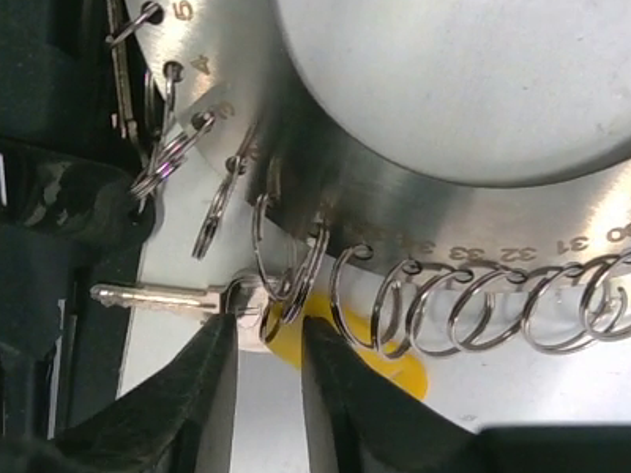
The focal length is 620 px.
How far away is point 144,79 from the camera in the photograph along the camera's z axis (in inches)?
5.04

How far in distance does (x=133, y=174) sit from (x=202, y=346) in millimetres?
47

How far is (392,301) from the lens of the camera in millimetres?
150

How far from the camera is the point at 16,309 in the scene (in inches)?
6.35

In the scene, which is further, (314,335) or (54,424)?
(54,424)

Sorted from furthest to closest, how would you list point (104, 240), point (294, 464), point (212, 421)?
1. point (294, 464)
2. point (104, 240)
3. point (212, 421)

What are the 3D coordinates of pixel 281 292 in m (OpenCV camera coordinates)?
(-0.008, 0.013, 0.148)

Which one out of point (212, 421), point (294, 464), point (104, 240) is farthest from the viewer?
point (294, 464)

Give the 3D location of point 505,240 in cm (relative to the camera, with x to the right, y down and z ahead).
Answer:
(4.1, 0.1, 13.7)

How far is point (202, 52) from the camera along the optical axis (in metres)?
0.12

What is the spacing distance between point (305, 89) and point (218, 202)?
3.2 centimetres

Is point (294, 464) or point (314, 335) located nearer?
point (314, 335)

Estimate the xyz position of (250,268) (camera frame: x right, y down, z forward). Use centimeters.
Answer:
(-1.6, 0.8, 14.9)

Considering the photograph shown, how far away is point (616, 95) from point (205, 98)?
0.08 meters

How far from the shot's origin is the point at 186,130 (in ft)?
0.43

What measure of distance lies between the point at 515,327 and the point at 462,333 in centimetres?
1.2

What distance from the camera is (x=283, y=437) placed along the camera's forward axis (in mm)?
180

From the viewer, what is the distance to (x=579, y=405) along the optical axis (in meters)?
0.16

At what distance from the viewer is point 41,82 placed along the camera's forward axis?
0.418ft

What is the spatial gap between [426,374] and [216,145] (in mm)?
80

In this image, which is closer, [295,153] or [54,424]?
[295,153]

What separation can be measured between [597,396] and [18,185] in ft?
0.50

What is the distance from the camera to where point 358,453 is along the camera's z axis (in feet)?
0.22
